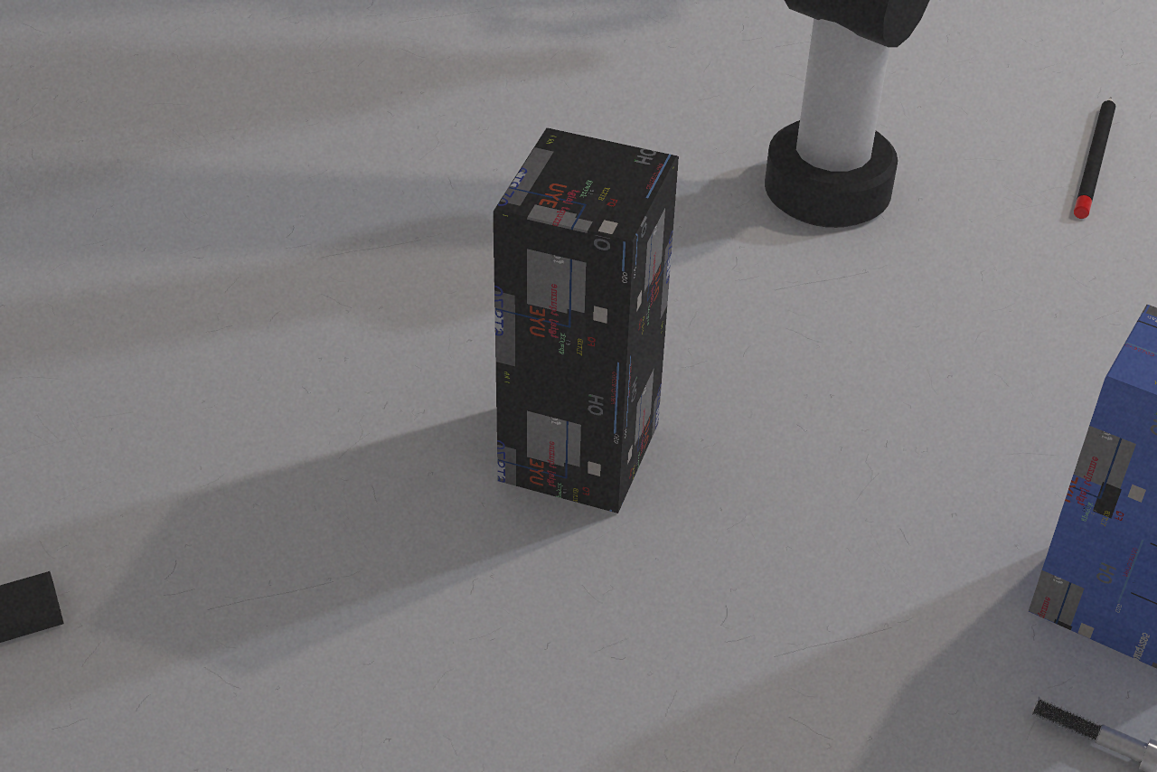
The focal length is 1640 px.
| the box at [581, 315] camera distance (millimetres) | 798 |
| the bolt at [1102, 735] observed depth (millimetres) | 773 |
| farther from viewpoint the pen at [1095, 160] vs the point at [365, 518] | pen at [1095, 160] |
